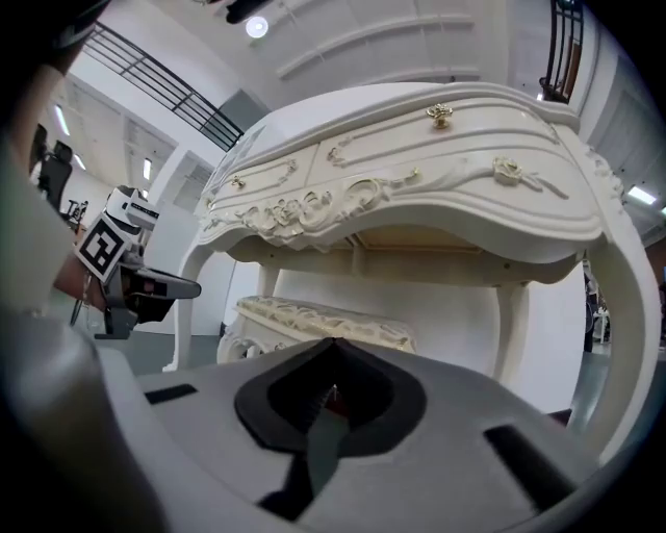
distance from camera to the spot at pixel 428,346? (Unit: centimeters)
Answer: About 41.3 cm from the camera.
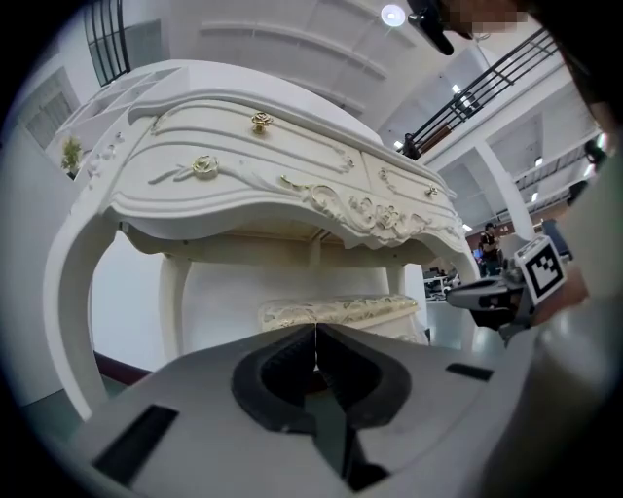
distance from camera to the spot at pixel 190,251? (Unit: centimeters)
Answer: About 36.7 cm from the camera.
